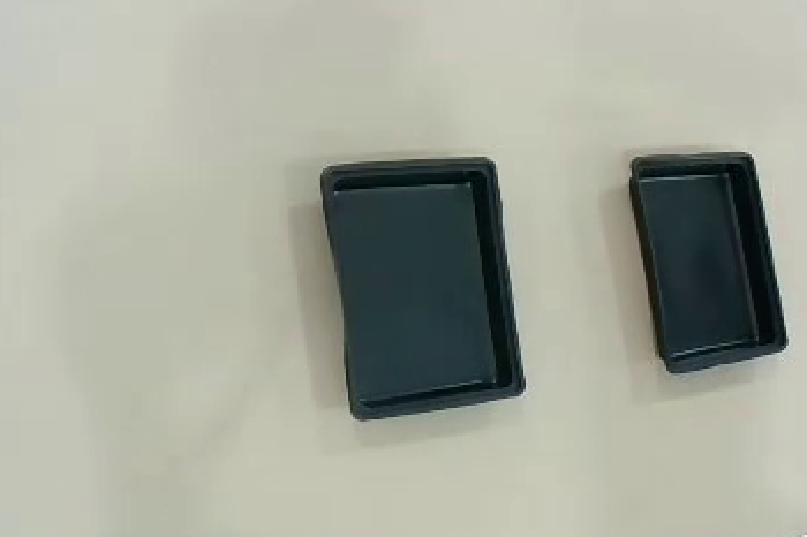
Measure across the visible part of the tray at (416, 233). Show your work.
True size ≈ 13.2 cm
Edges: (339, 294), (509, 272)
Size in the image = √((509 − 339)² + (294 − 272)²) = 171 px
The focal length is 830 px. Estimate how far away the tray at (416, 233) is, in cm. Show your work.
Distance = focal length × true size / size in the image = 830 × 13.2 / 171 = 64.1 cm
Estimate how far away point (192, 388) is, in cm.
57.8
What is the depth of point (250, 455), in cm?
59.4
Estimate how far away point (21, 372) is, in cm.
52.8
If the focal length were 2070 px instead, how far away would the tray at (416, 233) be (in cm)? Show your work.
Distance = focal length × true size / size in the image = 2070 × 13.2 / 171 = 159.8 cm
